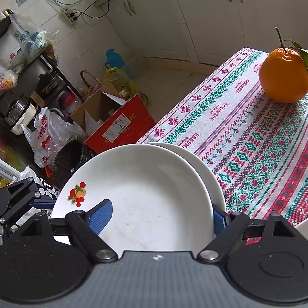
From the camera's point of view, how much farther is point (x=36, y=64) than point (x=293, y=95) (millimetres)?
Answer: 924
From the camera's point of view, how much farther is point (x=170, y=81) than the red box at (x=121, y=125) (millimetres)?
Answer: 545
From the camera's point of view, how much farther is point (x=154, y=50) than point (x=290, y=193) (millimetres)?
Answer: 1174
